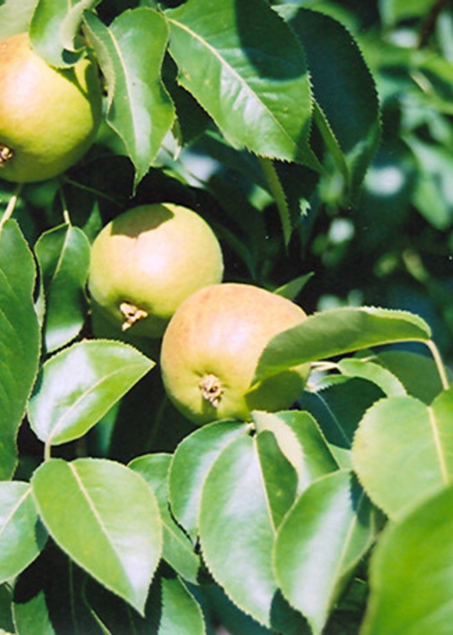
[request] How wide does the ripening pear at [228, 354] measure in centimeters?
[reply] Best guess: 6 cm.
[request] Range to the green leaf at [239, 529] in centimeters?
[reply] Somewhere near 57 cm.
